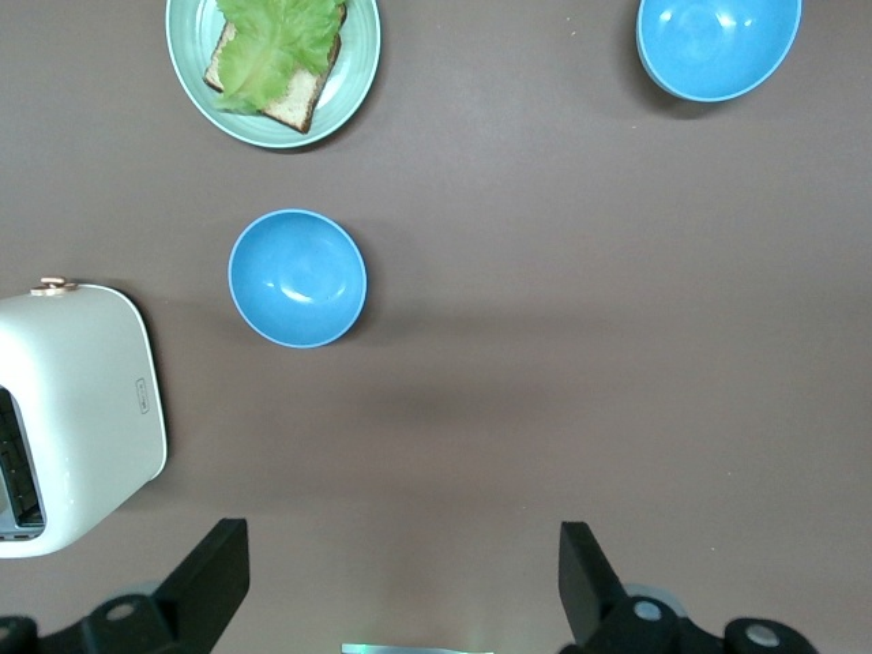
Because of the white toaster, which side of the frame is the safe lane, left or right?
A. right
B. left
A. right
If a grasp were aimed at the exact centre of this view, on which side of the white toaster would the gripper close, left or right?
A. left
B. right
B. right
